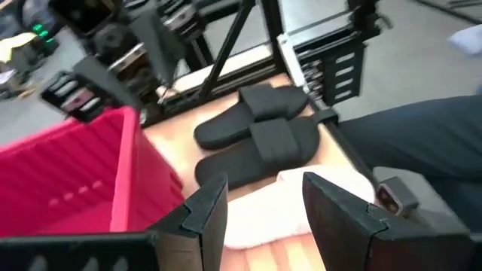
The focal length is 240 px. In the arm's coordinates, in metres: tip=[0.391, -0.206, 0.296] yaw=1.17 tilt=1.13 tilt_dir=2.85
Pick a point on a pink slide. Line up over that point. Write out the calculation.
Pink slide: at (286, 203)
Where the gripper would land: below the image
Error right in the image ≈ -0.004 m
Error up in the image ≈ 0.133 m
Image right, in the arm's axes = (cos(yaw), sin(yaw)) = (cos(1.17), sin(1.17)) = (0.390, 0.921)
Image up, in the arm's axes = (-sin(yaw), cos(yaw)) = (-0.921, 0.390)
Move = error right × image right + error up × image up = -0.004 × (0.390, 0.921) + 0.133 × (-0.921, 0.390) = (-0.124, 0.048) m
New position = tip + move = (0.391, -0.206) + (-0.124, 0.048) = (0.267, -0.158) m
Distance to move = √((-0.124)² + 0.048²) = 0.133 m
Lined up already (within 0.02 m)? 0.133 ≥ 0.02, so no
